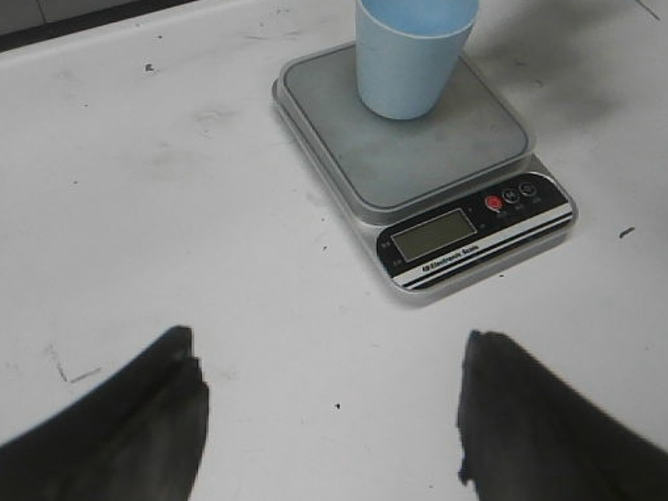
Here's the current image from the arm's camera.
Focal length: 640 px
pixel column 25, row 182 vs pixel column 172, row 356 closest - pixel column 172, row 356
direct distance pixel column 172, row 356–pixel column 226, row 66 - 0.438 m
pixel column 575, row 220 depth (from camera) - 0.426 m
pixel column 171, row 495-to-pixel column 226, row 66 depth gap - 0.404 m
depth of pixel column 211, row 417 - 0.361 m
